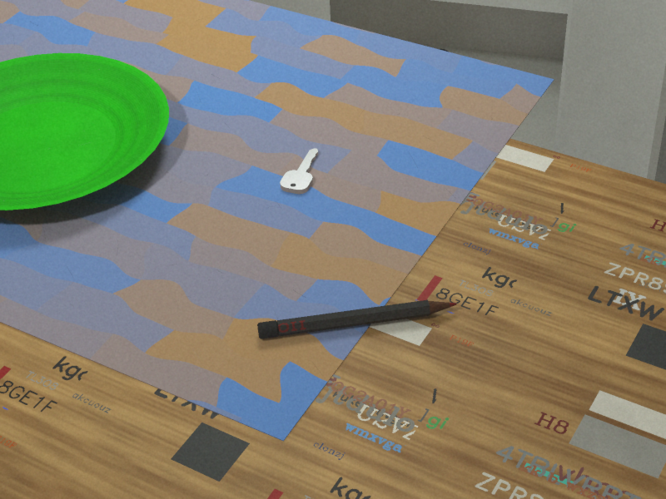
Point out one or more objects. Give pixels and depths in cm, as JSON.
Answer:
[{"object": "key", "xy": [300, 176], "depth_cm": 84.5}]

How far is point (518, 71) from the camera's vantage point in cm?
94.0

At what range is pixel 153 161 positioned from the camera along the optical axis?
87.0 cm

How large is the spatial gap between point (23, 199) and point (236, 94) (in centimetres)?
19.2

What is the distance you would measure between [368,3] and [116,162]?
58.16 inches

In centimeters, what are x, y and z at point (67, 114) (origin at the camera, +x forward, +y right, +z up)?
(91.2, -19.8, 10.1)

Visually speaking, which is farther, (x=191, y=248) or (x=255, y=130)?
(x=255, y=130)

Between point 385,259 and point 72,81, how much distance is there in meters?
0.308

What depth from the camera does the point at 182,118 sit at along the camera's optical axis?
2.983 ft

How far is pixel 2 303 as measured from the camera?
76.5 cm

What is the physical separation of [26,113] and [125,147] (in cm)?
9.8

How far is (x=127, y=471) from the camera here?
2.172 feet

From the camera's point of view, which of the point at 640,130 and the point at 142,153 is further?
the point at 640,130

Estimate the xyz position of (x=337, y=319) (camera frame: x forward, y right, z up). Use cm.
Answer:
(73.1, 0.3, -4.2)

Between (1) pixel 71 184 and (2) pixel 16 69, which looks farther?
(2) pixel 16 69

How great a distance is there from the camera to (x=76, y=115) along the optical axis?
0.911m

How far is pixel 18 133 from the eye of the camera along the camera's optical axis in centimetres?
89.6

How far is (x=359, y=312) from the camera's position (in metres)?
0.734
